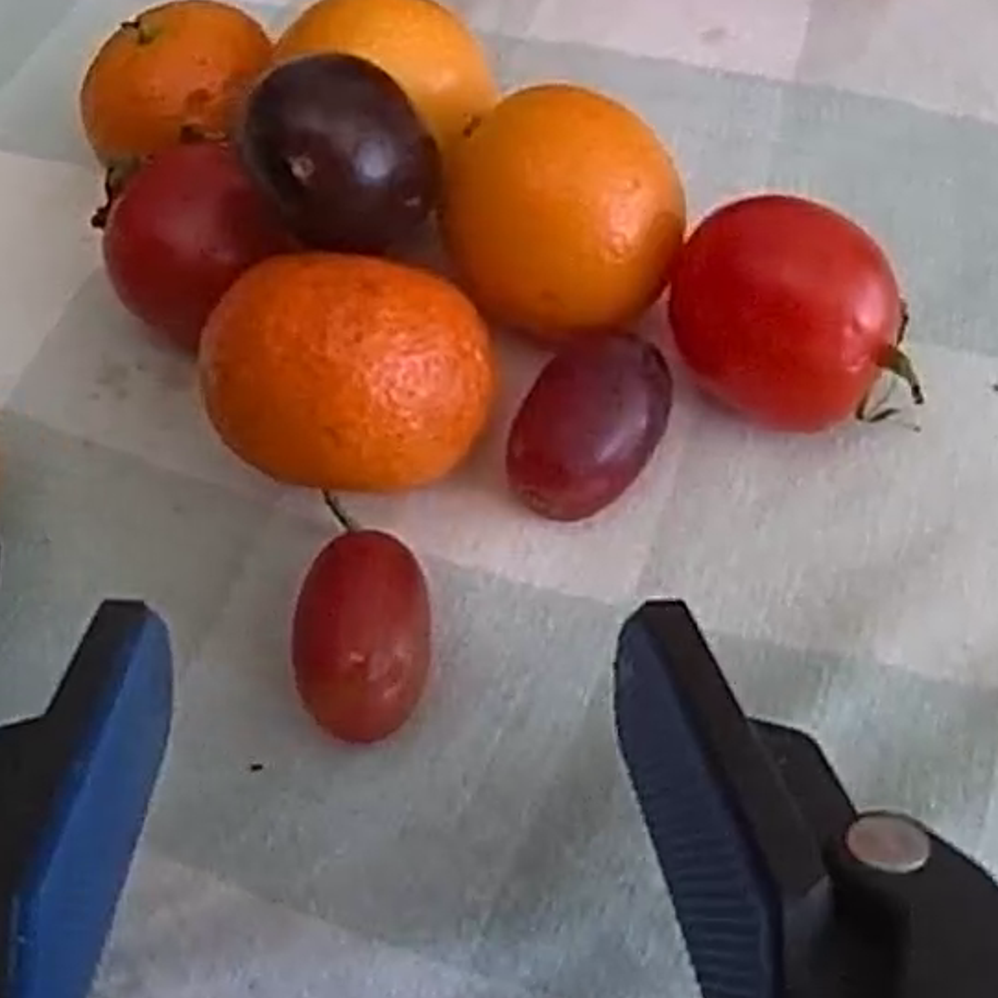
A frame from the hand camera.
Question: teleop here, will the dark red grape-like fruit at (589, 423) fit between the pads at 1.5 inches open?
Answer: yep

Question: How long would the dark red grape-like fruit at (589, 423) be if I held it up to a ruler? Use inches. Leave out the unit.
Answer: 1.1

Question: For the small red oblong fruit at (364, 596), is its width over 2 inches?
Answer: nope

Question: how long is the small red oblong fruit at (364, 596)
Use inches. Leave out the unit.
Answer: 1.1

